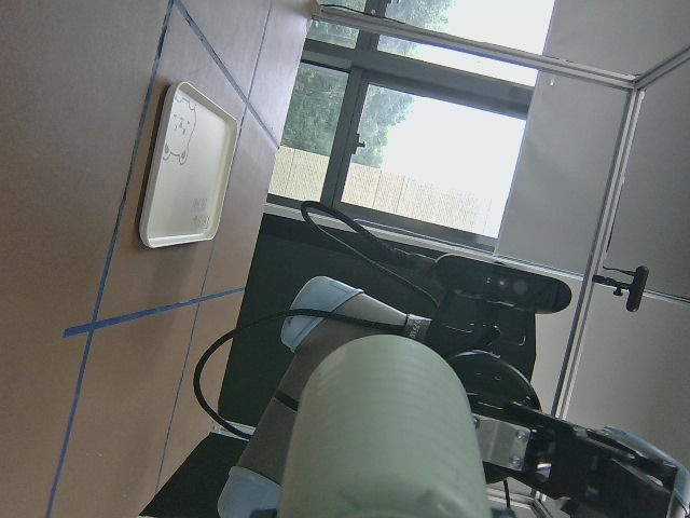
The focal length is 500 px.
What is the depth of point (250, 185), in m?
1.162
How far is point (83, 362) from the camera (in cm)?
57.4
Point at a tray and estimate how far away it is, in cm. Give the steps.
Location: (197, 132)
Opposite edges: (175, 244), (205, 96)
Span in the image = √((205 − 175)² + (244 − 96)²) = 151 px
Actual span ≈ 22.2 cm
Distance = focal length × actual span ÷ span in the image = 500 × 22.2 ÷ 151 = 73.5 cm
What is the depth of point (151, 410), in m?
0.852
